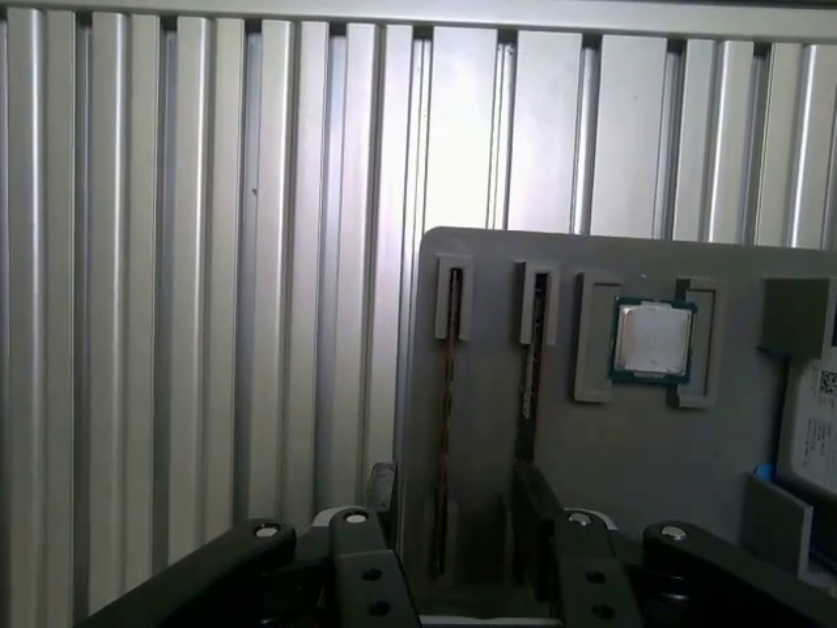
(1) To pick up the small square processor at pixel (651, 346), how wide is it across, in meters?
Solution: 0.033
